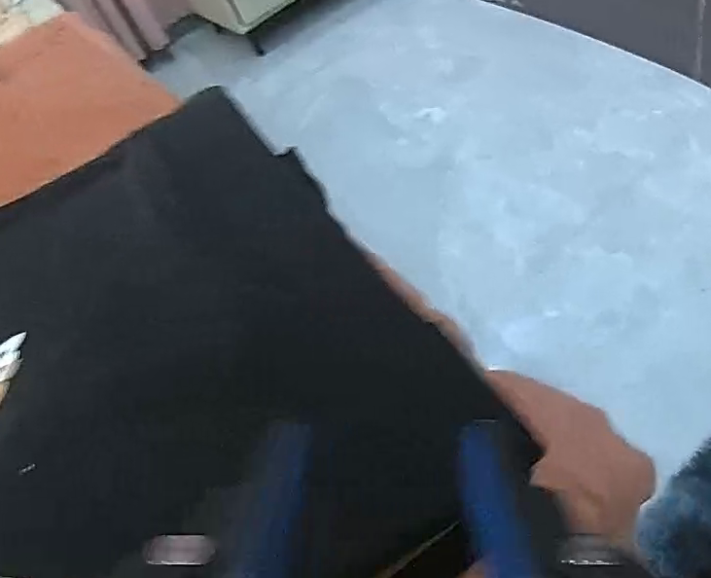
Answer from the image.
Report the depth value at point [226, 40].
Around 5.5 ft
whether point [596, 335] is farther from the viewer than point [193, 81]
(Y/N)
N
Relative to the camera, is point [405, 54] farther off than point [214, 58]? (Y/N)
N
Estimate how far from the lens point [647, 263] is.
Around 2.9 ft
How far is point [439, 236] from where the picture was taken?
Around 3.4 ft
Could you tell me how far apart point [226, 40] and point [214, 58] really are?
Around 0.3 ft
